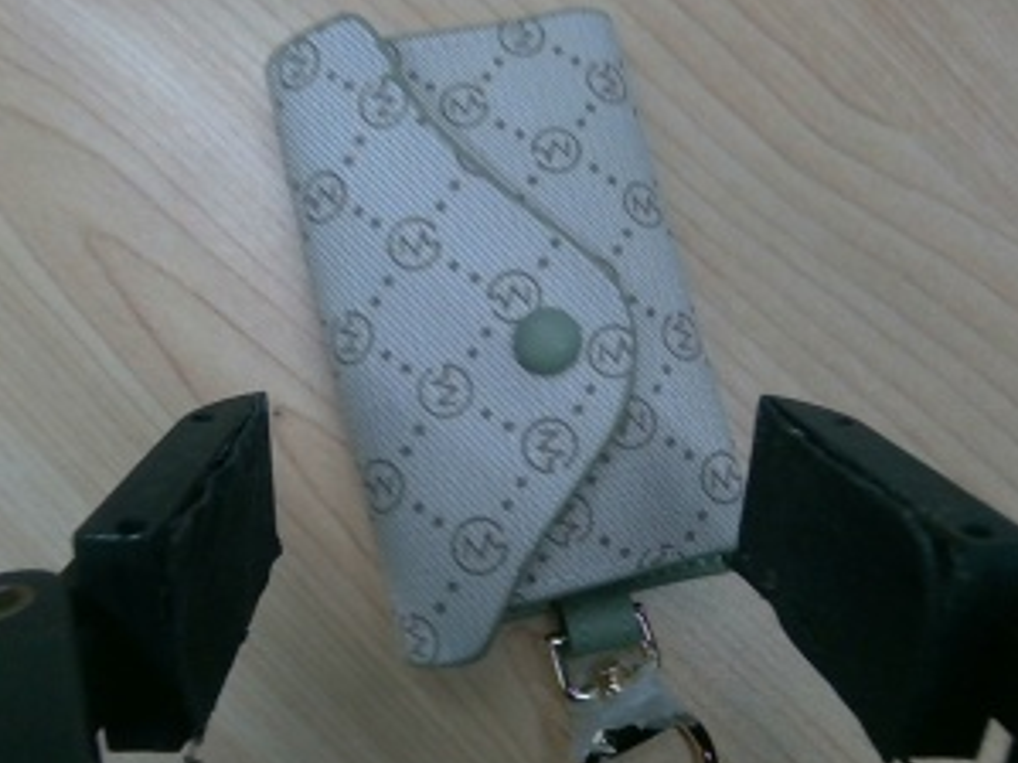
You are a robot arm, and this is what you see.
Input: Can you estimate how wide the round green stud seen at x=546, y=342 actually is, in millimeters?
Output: Around 10 millimeters.
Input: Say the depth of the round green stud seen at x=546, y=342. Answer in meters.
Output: Around 0.114 meters.
